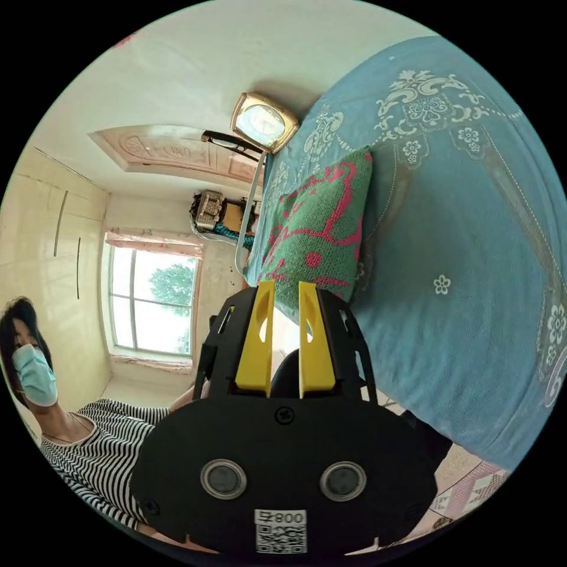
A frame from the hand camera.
From the lens, the point at x=208, y=165 is about 5.5 ft away.
Along the camera's viewing axis, the point at x=155, y=173 is 5.2 ft out.
Comparing the point at x=425, y=229 with the point at x=221, y=286, the object at greater depth is the point at x=221, y=286.
In the depth comparison of the point at x=319, y=165 and the point at x=155, y=231, the closer one is the point at x=319, y=165.
The picture puts the point at x=218, y=225 at a depth of 8.4 ft.
Straight-line distance, the point at x=218, y=225 to the point at x=155, y=173: 4.4 ft.
